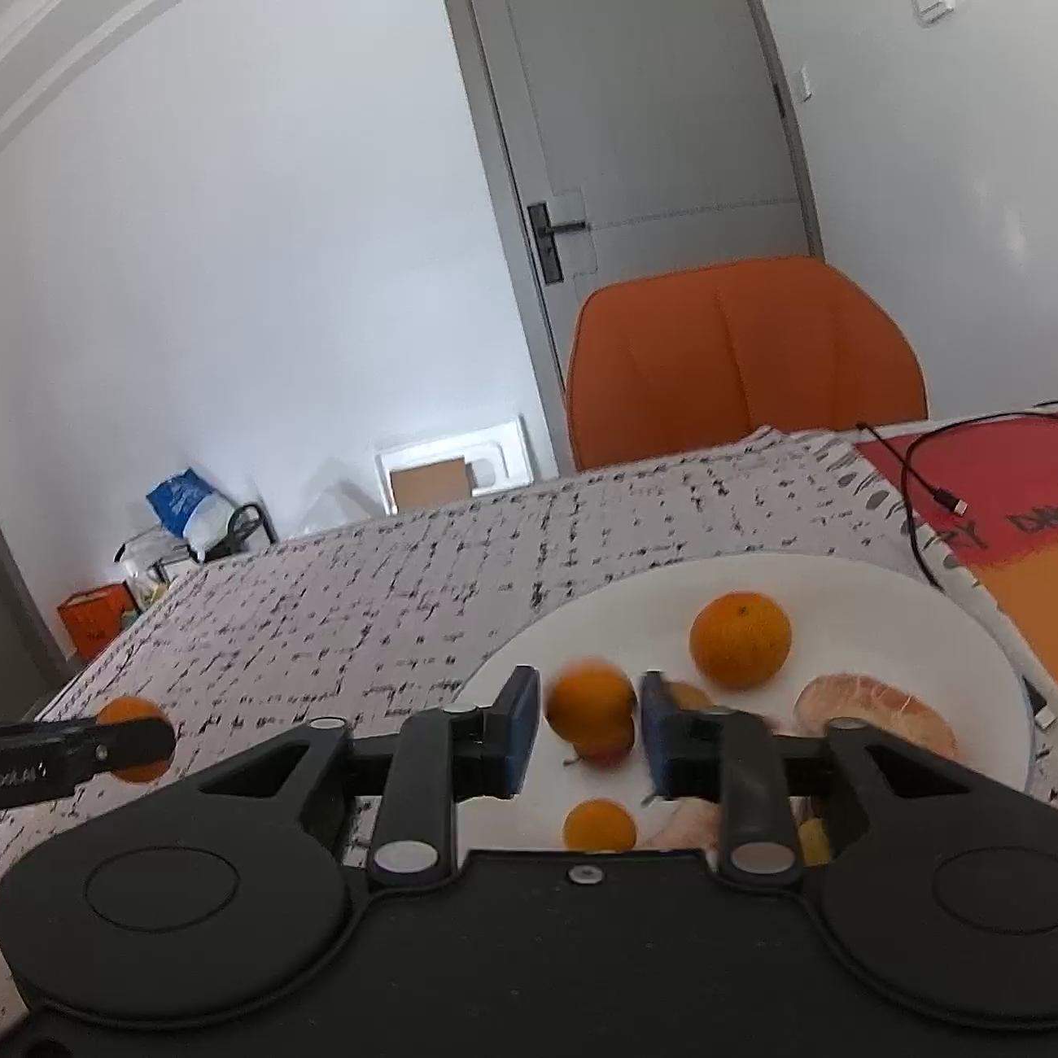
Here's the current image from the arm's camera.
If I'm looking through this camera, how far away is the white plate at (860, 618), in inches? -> It's about 9.2 inches away.
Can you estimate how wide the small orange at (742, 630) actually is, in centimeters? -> Around 4.1 centimeters across.
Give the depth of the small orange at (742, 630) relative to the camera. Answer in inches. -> Around 9.1 inches.
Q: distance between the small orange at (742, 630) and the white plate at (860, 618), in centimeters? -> It's about 5.3 centimeters.
